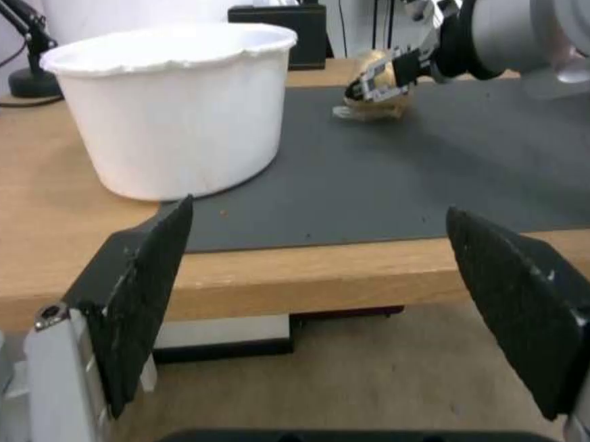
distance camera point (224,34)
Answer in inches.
roughly 16.1 in

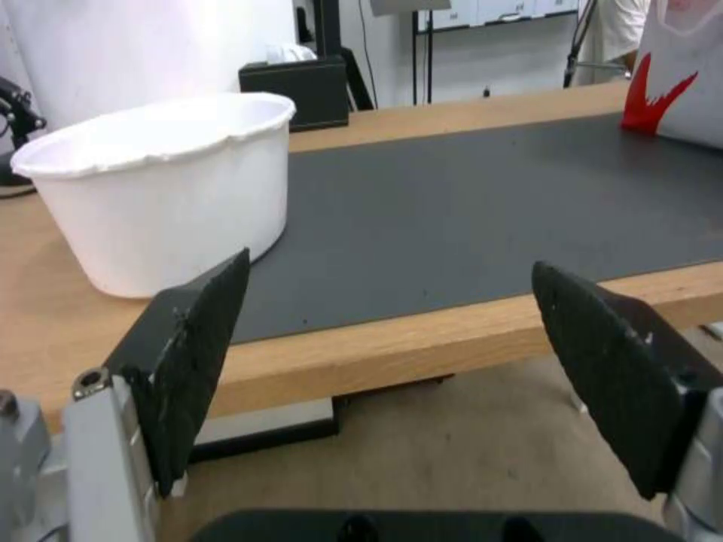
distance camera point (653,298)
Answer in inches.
roughly 10.3 in

